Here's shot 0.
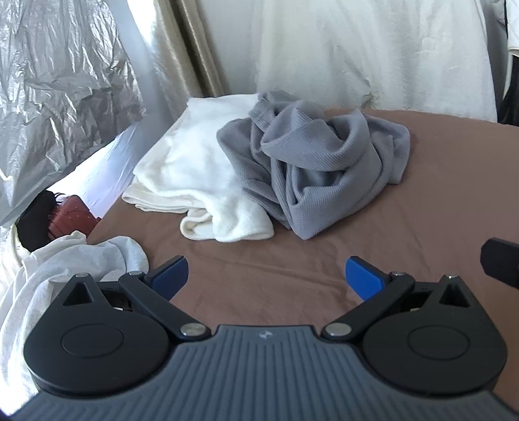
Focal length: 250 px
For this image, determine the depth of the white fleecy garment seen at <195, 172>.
0.387m.

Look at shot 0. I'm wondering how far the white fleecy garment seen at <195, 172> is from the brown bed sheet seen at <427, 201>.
0.358m.

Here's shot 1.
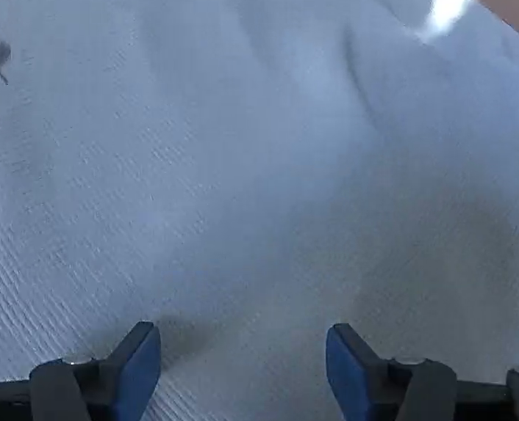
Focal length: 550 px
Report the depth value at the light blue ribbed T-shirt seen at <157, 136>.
0.216m.

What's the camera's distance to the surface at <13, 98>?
0.200m.

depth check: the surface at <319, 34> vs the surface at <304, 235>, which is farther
The surface at <319, 34>.

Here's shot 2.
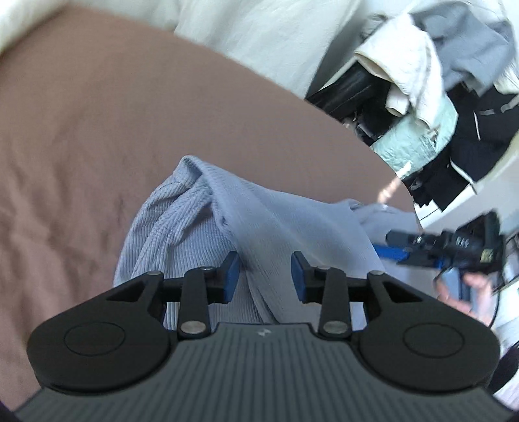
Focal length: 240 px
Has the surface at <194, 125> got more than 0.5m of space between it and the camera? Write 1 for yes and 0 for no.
0

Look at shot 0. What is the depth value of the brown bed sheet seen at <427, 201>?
0.307m.

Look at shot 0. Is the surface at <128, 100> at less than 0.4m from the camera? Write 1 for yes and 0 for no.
0

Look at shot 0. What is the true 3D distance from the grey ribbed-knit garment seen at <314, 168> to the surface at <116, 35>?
0.954m.

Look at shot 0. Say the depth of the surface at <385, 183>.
0.335m.

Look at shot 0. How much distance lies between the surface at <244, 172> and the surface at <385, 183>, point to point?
0.205m.

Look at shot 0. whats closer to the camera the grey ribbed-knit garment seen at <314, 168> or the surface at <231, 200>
The grey ribbed-knit garment seen at <314, 168>.

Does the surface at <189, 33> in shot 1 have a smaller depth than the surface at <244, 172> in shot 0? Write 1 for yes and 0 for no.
1

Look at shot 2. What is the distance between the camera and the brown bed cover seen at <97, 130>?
0.191m.

